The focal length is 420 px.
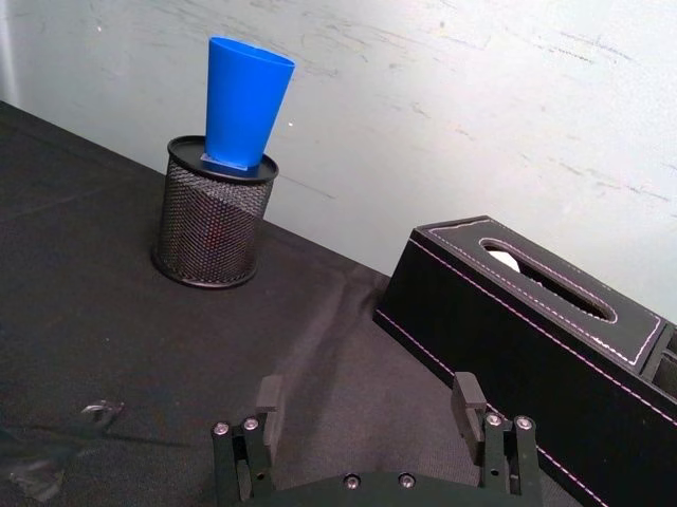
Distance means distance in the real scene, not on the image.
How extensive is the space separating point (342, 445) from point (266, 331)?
0.339ft

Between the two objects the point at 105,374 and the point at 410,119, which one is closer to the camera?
the point at 105,374

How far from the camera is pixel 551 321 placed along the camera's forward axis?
256 mm

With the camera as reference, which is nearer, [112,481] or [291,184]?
[112,481]

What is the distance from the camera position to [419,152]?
63.5cm

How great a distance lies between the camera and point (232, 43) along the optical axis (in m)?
0.314

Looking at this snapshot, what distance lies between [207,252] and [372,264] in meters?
0.450

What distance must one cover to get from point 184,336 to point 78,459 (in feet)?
0.325

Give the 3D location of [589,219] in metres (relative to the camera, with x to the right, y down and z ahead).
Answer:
(0.358, -0.050, 0.588)

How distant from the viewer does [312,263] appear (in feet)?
1.368

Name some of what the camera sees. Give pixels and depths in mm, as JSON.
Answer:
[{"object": "blue cup", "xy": [245, 102], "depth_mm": 293}, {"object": "black leather tissue box", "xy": [529, 338], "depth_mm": 268}]

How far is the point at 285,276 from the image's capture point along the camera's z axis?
1.261 ft

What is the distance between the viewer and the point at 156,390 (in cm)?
23.9

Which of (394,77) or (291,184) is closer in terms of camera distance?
(394,77)

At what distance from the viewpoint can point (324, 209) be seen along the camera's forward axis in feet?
2.396

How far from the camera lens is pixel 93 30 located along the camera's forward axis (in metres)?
0.754

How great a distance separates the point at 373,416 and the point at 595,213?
48.8 cm

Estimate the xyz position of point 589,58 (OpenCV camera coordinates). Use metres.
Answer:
(0.316, -0.246, 0.518)
